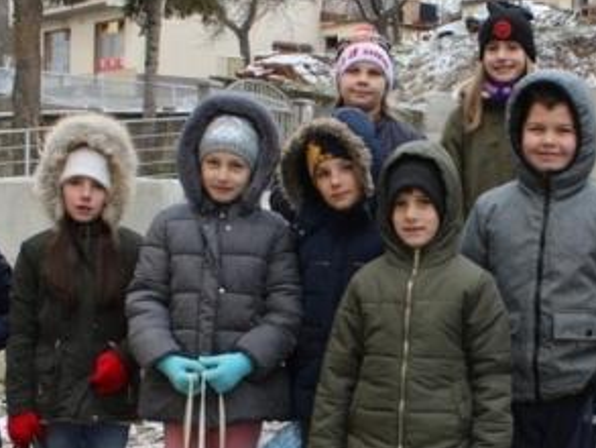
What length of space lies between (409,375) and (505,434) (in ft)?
1.05

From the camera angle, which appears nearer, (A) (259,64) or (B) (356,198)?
(B) (356,198)

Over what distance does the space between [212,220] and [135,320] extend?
40 centimetres

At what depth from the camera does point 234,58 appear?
56006 millimetres

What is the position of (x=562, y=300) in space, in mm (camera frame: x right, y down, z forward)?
(806, 228, 3575)

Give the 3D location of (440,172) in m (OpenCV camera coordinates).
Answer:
(0.41, -0.15, 3.46)

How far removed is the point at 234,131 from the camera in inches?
153

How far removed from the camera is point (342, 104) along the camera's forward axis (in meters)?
4.40

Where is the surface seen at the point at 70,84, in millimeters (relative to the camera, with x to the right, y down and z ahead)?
(-7120, -4342, 40179)

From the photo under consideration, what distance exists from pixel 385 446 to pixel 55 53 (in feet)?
192

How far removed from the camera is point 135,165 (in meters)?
4.17

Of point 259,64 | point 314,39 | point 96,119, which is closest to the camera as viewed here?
point 96,119

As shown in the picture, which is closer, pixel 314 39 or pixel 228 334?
pixel 228 334

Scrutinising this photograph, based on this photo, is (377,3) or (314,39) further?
(314,39)

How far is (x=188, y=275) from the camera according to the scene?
149 inches

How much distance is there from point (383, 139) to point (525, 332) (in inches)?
40.8

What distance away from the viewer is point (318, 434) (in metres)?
3.46

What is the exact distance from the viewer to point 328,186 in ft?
12.5

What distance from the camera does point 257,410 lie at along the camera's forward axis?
12.4 ft

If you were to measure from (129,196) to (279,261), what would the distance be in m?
0.57

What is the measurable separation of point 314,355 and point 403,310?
1.63ft

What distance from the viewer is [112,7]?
178 ft

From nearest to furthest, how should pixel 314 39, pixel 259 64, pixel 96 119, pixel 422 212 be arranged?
pixel 422 212 → pixel 96 119 → pixel 259 64 → pixel 314 39
